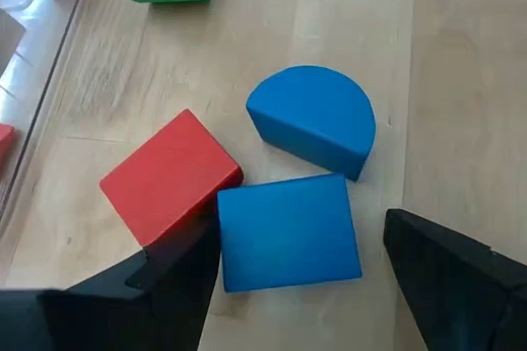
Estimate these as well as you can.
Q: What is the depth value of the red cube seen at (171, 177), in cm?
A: 9.9 cm
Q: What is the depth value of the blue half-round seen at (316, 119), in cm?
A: 9.0 cm
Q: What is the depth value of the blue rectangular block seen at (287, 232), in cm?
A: 8.9 cm
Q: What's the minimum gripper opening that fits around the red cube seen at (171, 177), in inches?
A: 1.4 in
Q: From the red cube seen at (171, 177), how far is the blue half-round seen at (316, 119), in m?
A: 0.046 m
